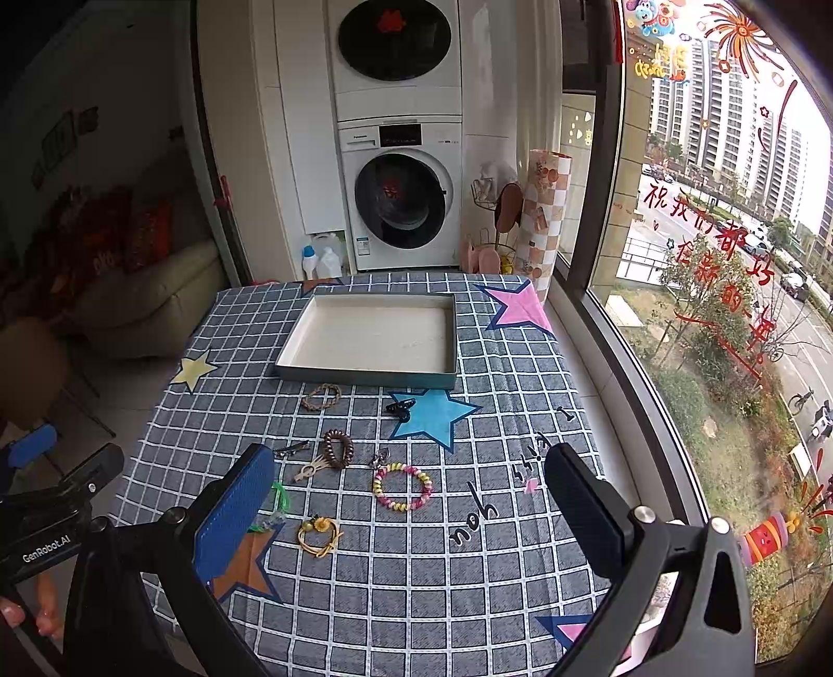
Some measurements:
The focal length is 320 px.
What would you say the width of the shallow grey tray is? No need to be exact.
About 30 cm, judging by the image.
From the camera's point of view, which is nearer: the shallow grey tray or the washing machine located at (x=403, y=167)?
The shallow grey tray.
